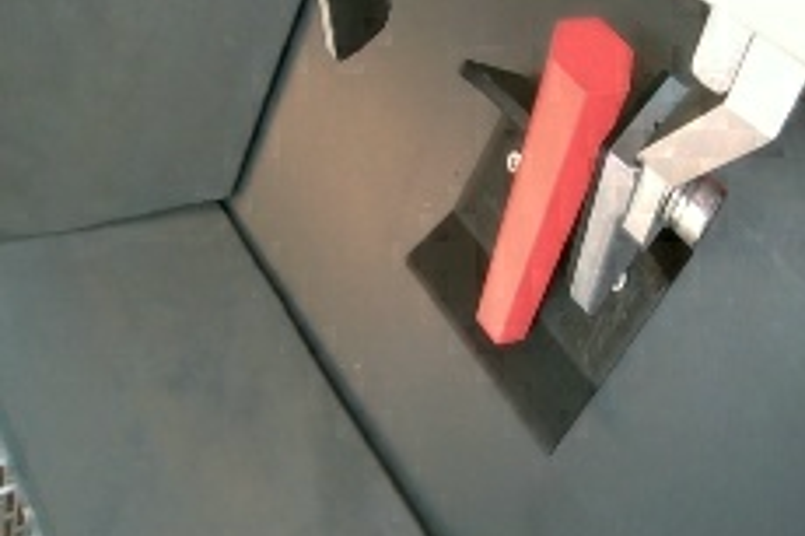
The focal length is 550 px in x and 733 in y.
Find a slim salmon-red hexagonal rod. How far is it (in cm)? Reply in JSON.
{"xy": [586, 82], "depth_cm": 19.0}
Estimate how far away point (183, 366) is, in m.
0.421
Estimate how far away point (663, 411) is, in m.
0.296
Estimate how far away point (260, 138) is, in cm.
44.5
